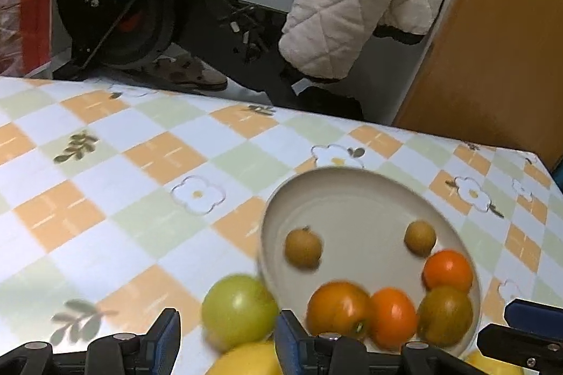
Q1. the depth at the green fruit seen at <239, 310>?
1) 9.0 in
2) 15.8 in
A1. 1) 9.0 in

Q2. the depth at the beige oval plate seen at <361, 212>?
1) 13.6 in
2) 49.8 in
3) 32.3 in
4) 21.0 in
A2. 1) 13.6 in

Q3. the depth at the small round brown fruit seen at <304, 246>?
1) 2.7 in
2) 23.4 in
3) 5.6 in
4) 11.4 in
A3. 4) 11.4 in

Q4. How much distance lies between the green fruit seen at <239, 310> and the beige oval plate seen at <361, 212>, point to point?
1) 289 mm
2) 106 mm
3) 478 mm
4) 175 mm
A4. 4) 175 mm

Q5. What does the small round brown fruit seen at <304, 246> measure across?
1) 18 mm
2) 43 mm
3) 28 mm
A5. 3) 28 mm

